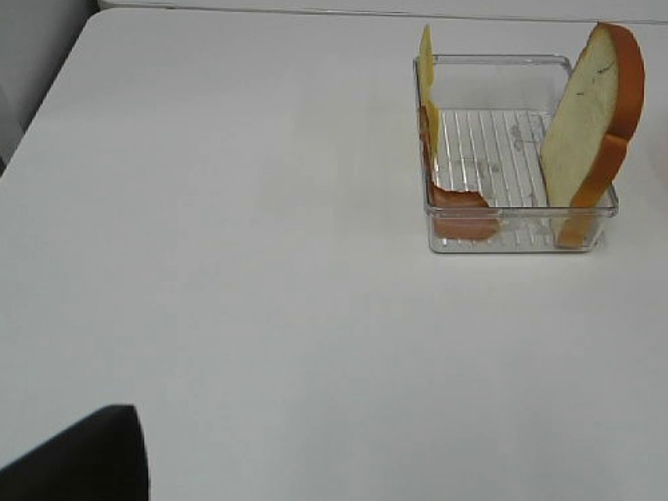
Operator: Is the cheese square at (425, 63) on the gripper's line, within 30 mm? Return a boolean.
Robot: false
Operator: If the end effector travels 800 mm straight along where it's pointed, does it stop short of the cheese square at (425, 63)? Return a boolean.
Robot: false
